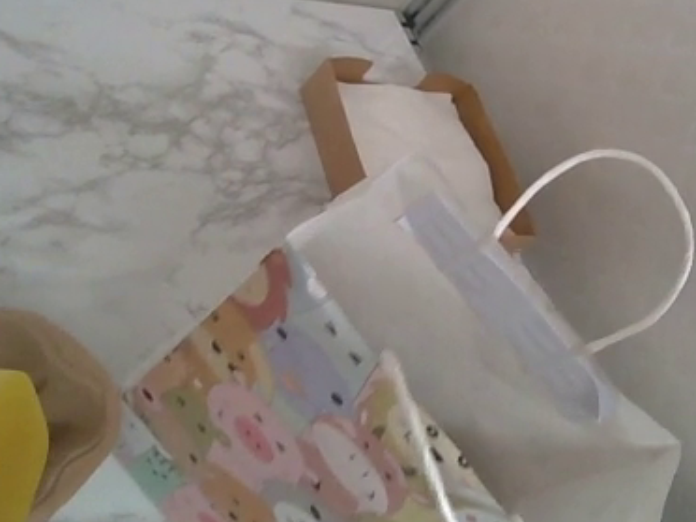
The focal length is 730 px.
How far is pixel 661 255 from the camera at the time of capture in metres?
0.78

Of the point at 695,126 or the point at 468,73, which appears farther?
the point at 468,73

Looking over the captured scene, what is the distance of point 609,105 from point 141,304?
0.55m

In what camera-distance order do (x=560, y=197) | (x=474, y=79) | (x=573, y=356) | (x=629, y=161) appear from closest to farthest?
(x=573, y=356) → (x=629, y=161) → (x=560, y=197) → (x=474, y=79)

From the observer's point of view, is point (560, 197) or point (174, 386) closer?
point (174, 386)

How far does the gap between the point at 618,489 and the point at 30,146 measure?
460 millimetres

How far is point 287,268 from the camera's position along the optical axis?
0.988ft

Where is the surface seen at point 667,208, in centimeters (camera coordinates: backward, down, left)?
(-76.4, -5.6, -34.4)

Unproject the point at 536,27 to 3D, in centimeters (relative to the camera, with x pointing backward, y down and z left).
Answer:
(-85.0, -28.2, -22.7)

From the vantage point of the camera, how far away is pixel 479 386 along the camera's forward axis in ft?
1.45

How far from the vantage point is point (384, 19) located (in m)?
0.90

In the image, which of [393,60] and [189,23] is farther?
[393,60]

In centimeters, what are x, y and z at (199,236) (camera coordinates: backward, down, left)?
(-60.1, -2.1, 11.9)

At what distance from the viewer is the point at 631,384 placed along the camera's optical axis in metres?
0.83

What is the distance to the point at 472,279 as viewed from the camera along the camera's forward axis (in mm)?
396

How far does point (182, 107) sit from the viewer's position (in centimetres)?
65.1

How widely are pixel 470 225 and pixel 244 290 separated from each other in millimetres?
120

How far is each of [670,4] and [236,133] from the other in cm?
46.9

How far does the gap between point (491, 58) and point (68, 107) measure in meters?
0.53

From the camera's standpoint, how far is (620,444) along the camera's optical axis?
0.39 m

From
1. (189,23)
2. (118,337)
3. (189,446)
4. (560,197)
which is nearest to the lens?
(189,446)

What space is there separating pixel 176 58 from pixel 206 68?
30 millimetres

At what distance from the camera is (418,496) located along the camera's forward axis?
12.51 inches
